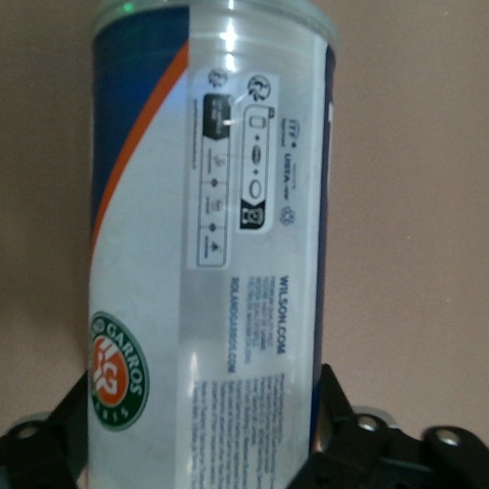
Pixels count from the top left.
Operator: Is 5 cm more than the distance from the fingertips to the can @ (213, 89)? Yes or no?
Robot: No
